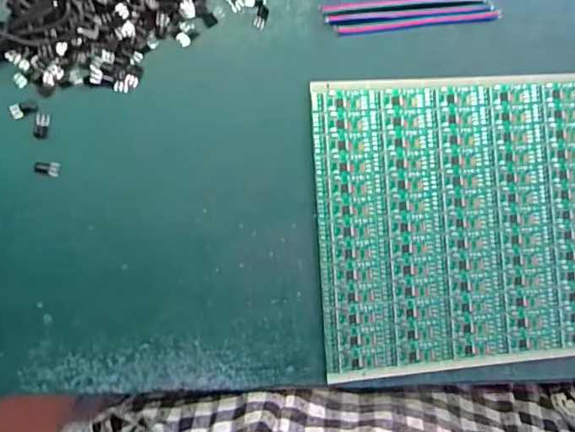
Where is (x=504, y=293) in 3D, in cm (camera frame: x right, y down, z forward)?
(12.6, 4.5, 30.3)

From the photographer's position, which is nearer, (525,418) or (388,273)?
(388,273)

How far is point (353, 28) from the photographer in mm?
298

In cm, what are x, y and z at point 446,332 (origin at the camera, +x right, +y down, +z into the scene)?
(9.2, 6.6, 30.5)

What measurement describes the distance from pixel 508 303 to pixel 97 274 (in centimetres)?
22.6

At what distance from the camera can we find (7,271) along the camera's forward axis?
312 millimetres

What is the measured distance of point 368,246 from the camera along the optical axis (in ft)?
0.99

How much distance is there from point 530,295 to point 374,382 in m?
0.10

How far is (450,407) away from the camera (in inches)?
13.11

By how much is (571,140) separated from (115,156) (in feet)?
0.85

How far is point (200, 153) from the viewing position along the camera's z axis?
0.31m

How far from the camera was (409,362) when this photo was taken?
12.08 inches

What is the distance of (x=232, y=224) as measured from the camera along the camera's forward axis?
0.31m

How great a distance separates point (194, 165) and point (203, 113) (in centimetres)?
2.9

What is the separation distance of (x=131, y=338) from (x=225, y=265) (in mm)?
61

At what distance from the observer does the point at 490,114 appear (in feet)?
0.98

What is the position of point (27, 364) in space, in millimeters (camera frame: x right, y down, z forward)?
(-130, 74, 314)

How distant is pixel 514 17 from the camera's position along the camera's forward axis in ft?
0.97

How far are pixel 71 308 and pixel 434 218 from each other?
0.20 metres

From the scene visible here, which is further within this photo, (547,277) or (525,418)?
(525,418)
